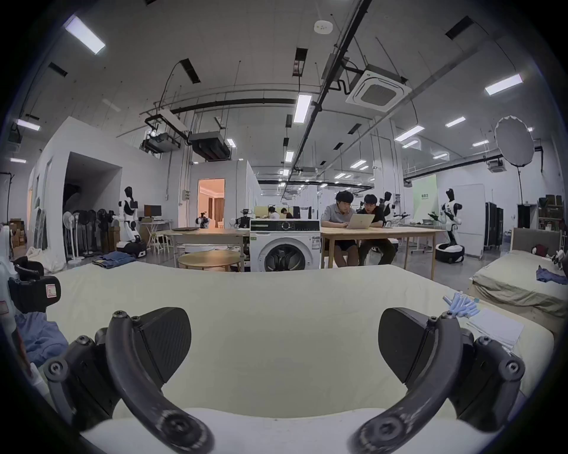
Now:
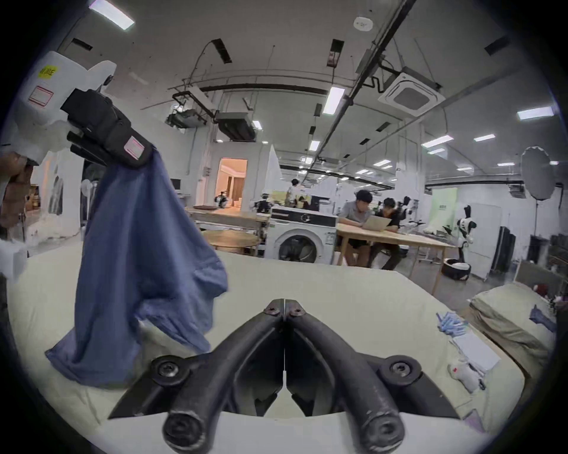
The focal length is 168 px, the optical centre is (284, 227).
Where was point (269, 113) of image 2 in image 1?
[241, 129]
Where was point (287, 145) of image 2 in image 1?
[263, 159]
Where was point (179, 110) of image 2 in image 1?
[153, 135]
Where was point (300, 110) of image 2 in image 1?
[271, 122]
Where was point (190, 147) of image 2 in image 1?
[166, 172]
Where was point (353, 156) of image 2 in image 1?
[329, 162]
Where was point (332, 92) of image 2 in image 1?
[300, 100]
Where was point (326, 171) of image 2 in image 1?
[305, 181]
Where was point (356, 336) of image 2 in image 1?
[359, 341]
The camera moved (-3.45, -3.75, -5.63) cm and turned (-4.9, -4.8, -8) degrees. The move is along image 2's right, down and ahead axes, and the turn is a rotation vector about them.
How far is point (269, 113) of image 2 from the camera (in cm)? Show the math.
In image 1: (241, 129)
Lens distortion: too large to triangulate
Depth by eye ≈ 640.3 cm
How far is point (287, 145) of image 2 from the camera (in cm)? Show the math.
In image 1: (263, 159)
Lens distortion: too large to triangulate
Depth by eye ≈ 788.0 cm
